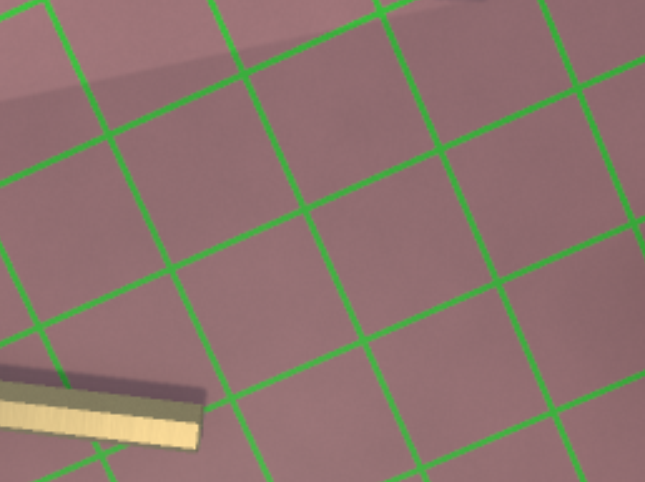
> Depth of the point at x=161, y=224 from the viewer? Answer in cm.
Approximately 21.4cm.
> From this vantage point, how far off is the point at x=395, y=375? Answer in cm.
Approximately 22.1cm.
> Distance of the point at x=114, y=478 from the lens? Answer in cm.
Approximately 22.2cm.
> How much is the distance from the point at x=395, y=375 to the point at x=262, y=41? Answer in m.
Approximately 0.069m.
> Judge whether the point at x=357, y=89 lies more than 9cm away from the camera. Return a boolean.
True
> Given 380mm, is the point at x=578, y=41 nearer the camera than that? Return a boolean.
True
